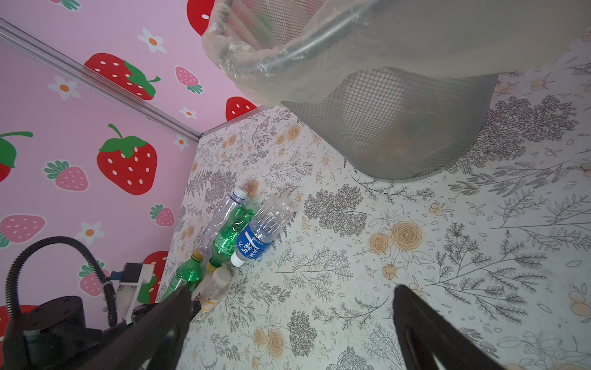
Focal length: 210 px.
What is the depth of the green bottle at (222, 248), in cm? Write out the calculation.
Real size ≈ 16.5 cm
Edge pixels: (209, 272), (245, 207)
Size in the image = √((245 − 209)² + (272 − 207)²) = 74 px
Depth = focal length × real size / size in the image = 210 × 16.5 / 74 = 46.8 cm
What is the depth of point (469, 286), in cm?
24.9
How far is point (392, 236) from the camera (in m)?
0.315
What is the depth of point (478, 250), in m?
0.254
